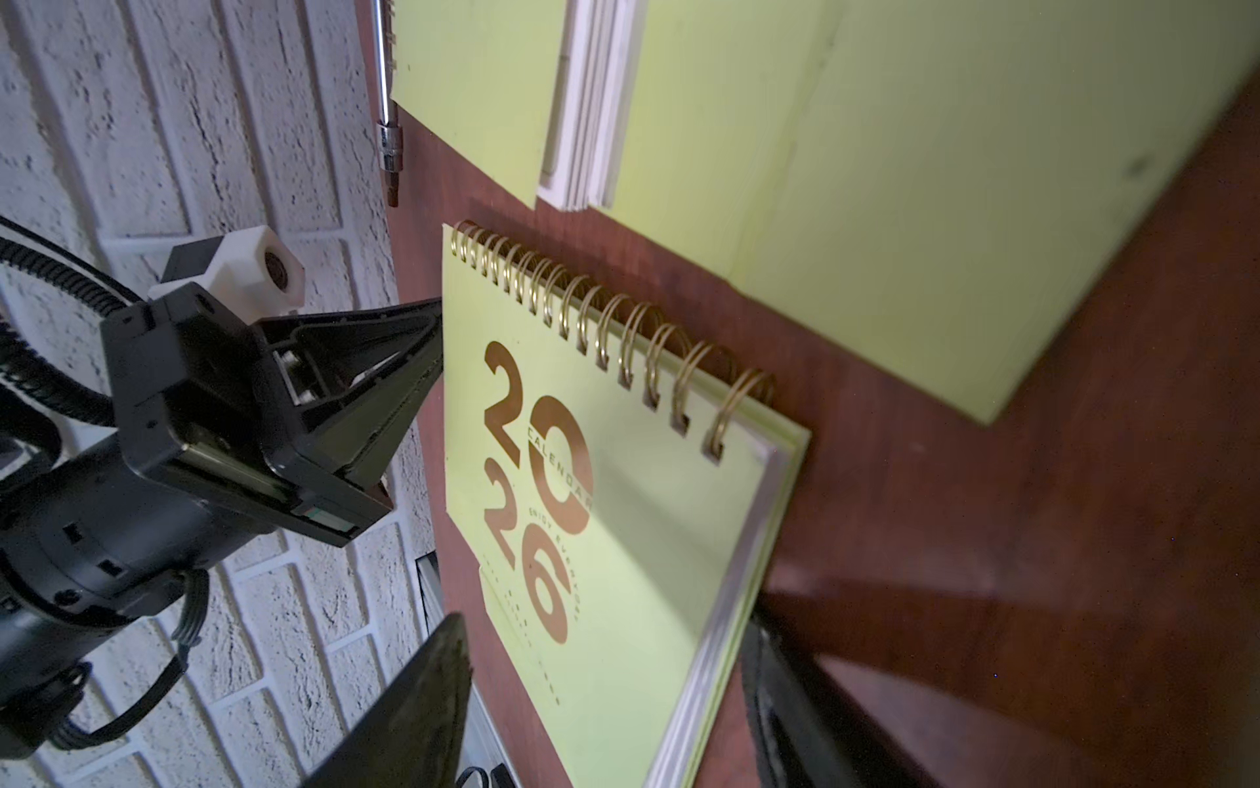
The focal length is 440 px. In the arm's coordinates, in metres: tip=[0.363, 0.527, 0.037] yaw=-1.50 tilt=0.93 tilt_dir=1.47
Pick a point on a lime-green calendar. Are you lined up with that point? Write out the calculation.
Lime-green calendar: at (623, 463)
Going straight down, the gripper lands at: (666, 603)
Error right in the picture ≈ -0.016 m
Error up in the picture ≈ 0.027 m
Picture right, in the arm's axes = (cos(yaw), sin(yaw)) = (cos(-1.50), sin(-1.50)) = (0.071, -0.997)
Picture up, in the arm's axes = (-sin(yaw), cos(yaw)) = (0.997, 0.071)
Move = error right × picture right + error up × picture up = -0.016 × (0.071, -0.997) + 0.027 × (0.997, 0.071) = (0.026, 0.018) m
Goal = tip + move = (0.363, 0.527) + (0.026, 0.018) = (0.389, 0.545) m
Distance to move = √(0.026² + 0.018²) = 0.032 m
Lined up (within 0.02 m)? 0.032 ≥ 0.02, so no
